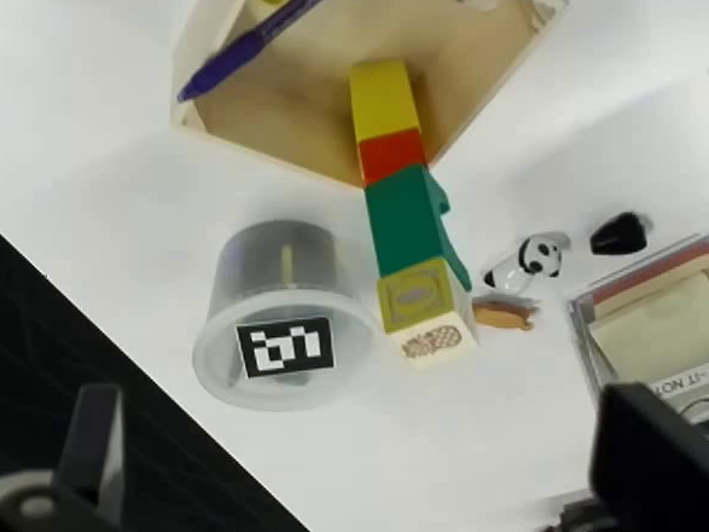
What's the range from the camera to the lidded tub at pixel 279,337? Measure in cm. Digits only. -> 53.6
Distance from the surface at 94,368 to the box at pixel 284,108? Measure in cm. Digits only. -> 155.2
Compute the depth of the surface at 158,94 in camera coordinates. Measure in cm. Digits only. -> 47.5
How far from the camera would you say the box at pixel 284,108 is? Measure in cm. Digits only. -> 46.6
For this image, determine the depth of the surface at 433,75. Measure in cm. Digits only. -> 46.9
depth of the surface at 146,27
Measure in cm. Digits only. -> 44.4
